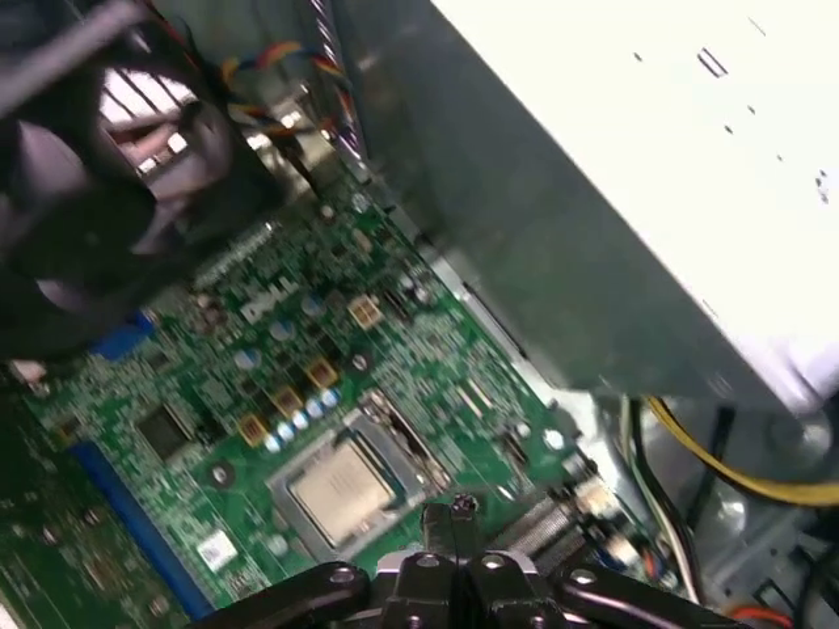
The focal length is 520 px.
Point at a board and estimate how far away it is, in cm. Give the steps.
Position in the image: (264, 317)
Edge pixels: (164, 537), (464, 308)
Size in the image = sqrt((464 - 164)^2 + (537 - 308)^2) = 377 px
Real size ≈ 15.9 cm
Distance = focal length * real size / size in the image = 520 * 15.9 / 377 = 21.9 cm
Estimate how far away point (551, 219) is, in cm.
11.0
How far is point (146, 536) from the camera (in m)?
0.21
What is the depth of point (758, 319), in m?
0.08
